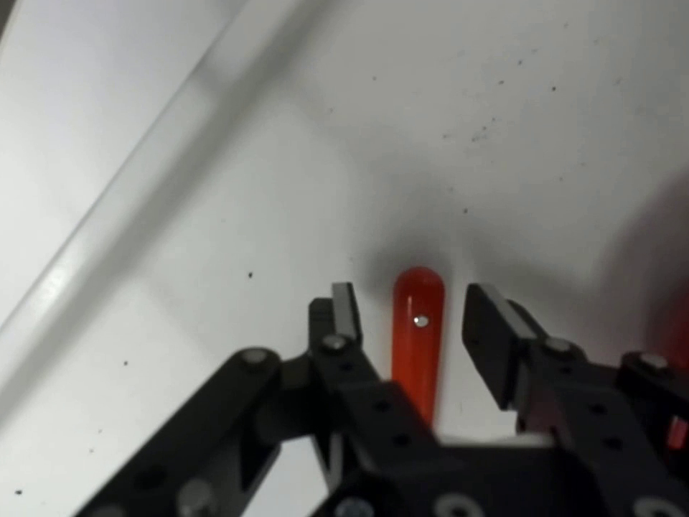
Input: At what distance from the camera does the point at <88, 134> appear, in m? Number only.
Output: 0.172
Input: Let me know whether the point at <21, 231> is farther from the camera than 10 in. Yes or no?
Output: no
